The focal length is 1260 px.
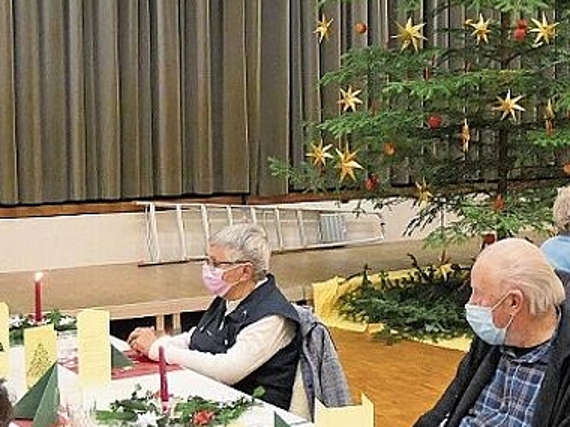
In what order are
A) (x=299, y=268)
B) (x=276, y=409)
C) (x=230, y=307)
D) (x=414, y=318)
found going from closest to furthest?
(x=276, y=409)
(x=230, y=307)
(x=414, y=318)
(x=299, y=268)

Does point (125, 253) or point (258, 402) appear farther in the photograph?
point (125, 253)

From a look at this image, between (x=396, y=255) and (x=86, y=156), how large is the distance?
2.63 meters

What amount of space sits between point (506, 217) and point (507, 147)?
0.73m

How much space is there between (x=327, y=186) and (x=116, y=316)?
70.2 inches

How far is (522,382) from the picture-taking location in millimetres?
3037

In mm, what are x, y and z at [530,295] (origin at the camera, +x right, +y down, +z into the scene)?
(586, 198, 2987)

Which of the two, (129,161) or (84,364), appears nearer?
(84,364)

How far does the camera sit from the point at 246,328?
378cm

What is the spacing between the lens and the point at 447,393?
325cm

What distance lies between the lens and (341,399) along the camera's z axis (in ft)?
12.0

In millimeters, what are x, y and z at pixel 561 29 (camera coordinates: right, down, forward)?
(1800, -1202, 8070)

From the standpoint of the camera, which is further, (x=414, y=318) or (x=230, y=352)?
(x=414, y=318)

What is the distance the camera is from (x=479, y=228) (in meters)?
7.71

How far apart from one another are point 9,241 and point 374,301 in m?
2.79

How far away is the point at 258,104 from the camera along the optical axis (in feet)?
33.7

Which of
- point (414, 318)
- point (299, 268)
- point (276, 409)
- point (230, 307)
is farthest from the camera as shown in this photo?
point (299, 268)

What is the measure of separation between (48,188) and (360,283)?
2436mm

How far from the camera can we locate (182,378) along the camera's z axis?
3.70 meters

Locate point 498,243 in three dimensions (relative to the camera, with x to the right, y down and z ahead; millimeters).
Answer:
(536, 76, 3139)

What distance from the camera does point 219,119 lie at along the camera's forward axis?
10.2 metres

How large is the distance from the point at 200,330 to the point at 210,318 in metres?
0.05

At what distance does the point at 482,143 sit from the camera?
8342mm
